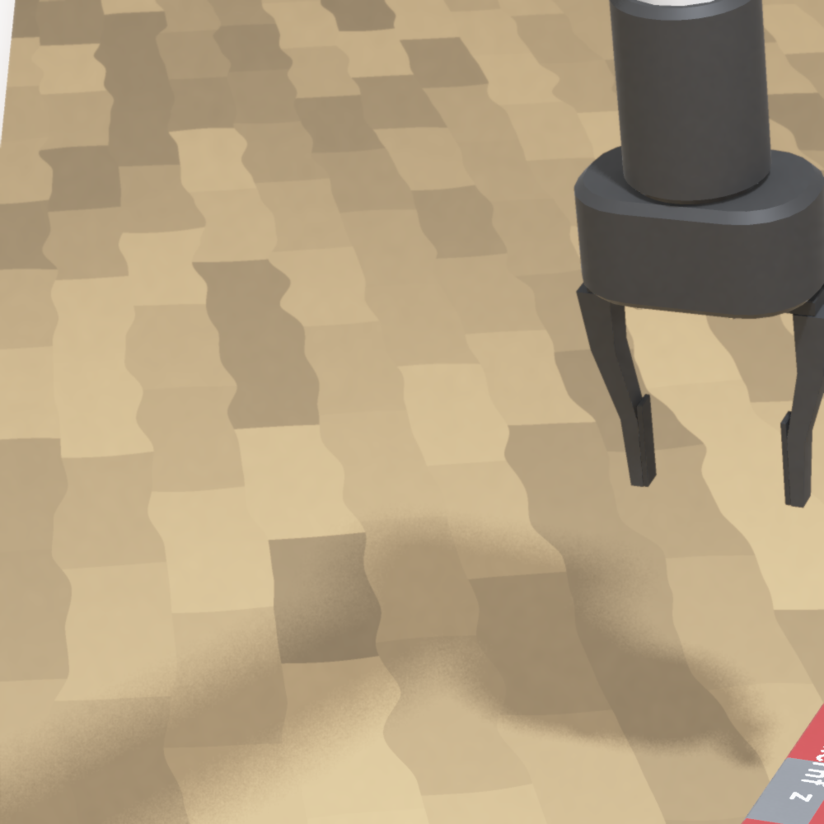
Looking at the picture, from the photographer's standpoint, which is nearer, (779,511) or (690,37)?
(690,37)

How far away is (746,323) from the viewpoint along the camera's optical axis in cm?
188.8

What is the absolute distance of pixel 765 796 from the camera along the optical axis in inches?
29.05

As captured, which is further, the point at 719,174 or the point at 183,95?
the point at 183,95

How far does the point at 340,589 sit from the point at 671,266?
0.407 metres

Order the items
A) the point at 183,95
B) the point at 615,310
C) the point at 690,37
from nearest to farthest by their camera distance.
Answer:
the point at 690,37, the point at 615,310, the point at 183,95

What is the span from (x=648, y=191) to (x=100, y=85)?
131.6 cm

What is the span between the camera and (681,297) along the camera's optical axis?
3.865ft

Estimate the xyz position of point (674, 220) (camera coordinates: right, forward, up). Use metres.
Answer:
(0.090, 1.163, 0.066)

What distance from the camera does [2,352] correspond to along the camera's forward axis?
1.870 m

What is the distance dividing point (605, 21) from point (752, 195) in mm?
1441

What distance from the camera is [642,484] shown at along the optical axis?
1254 millimetres

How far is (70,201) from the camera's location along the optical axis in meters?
2.152

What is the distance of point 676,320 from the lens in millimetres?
1895

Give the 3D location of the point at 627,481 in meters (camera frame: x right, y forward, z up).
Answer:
(0.106, 1.660, -0.034)

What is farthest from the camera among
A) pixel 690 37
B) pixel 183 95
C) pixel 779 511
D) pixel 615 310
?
pixel 183 95

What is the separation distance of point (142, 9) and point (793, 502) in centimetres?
151.6

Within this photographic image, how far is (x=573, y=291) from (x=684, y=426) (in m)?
0.236

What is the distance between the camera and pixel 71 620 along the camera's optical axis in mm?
1512

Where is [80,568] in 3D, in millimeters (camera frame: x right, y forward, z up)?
(-154, 1569, -73)

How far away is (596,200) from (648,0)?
0.079 metres

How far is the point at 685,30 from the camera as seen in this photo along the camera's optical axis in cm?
112.9
